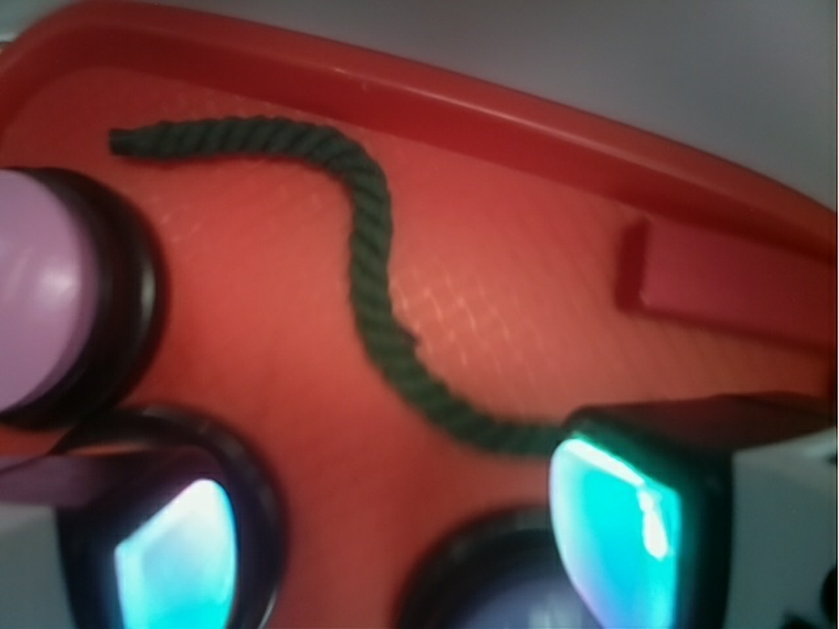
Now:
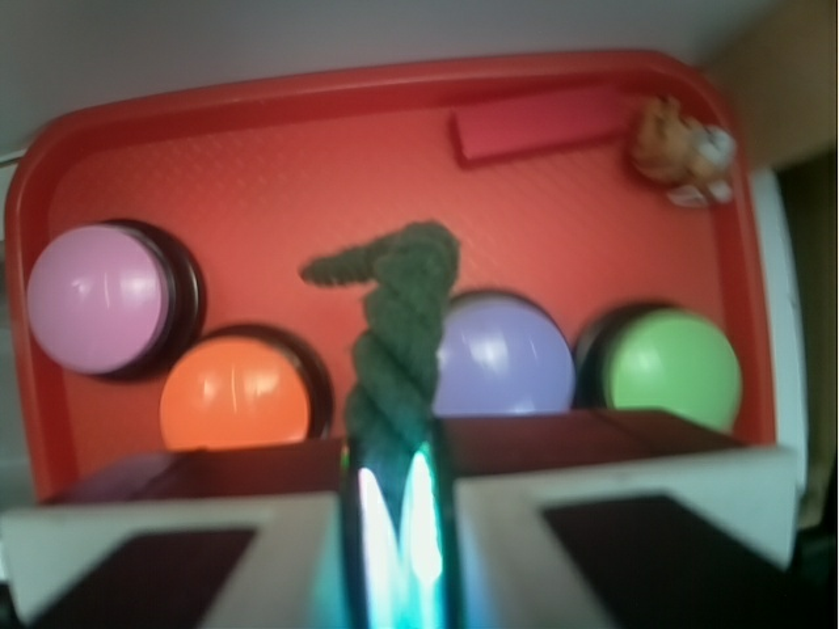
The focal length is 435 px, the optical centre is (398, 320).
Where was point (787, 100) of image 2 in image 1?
out of view
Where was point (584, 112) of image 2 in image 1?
[822, 303]
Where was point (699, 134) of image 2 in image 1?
out of view
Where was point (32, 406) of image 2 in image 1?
out of view
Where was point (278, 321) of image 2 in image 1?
[249, 424]
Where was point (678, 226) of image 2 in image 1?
out of view
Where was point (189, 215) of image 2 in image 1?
[187, 209]
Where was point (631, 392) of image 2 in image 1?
out of view
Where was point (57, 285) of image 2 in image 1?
out of view
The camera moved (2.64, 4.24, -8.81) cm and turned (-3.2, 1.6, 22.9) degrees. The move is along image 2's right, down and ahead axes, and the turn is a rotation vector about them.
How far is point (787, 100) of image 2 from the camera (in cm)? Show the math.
Same point in image 1: out of view, so can't triangulate
Estimated depth ≈ 19.0 cm
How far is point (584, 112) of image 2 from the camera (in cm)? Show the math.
Same point in image 1: (822, 303)
Lens distortion: too large to triangulate
Estimated depth ≈ 22.1 cm
